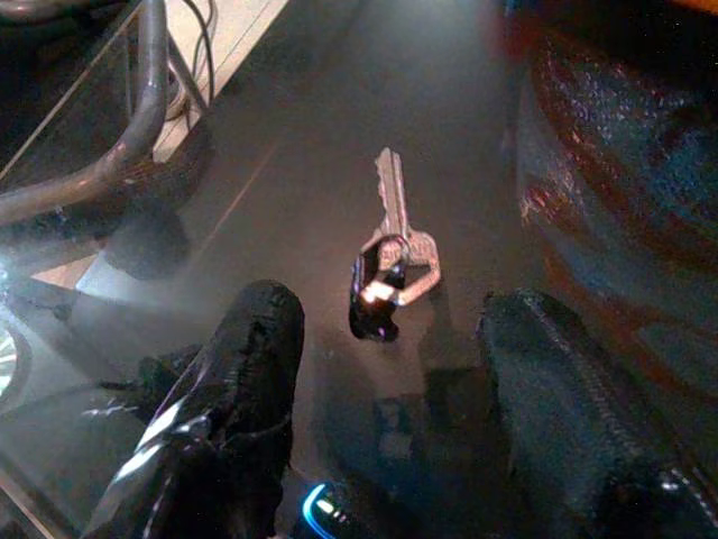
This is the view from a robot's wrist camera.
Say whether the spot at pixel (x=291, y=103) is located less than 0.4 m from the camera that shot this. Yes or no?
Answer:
Yes
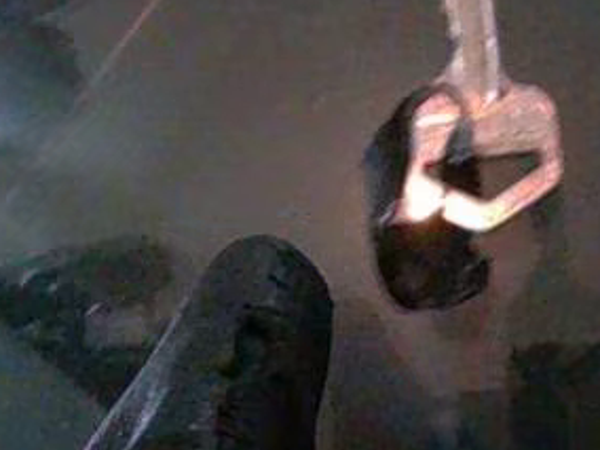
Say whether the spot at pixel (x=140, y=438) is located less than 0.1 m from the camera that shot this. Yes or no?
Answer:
Yes
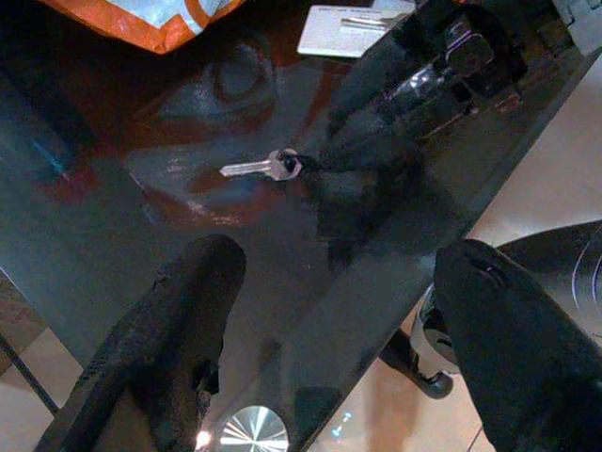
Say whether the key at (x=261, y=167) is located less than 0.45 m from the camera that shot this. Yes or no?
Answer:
Yes
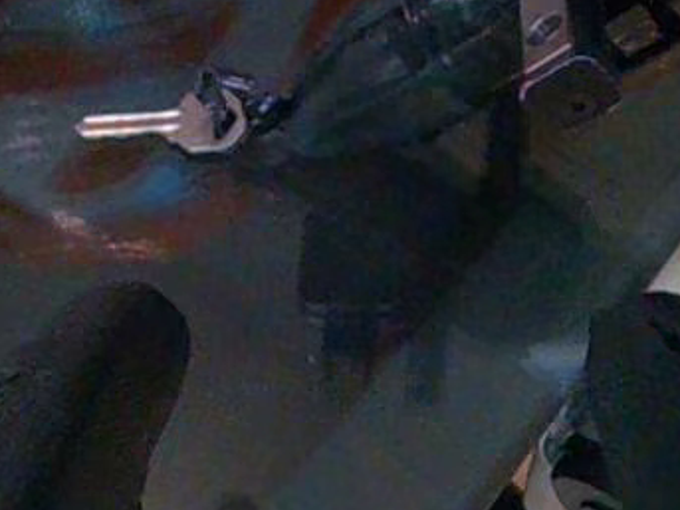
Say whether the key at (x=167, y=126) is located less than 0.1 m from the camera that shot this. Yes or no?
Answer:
No
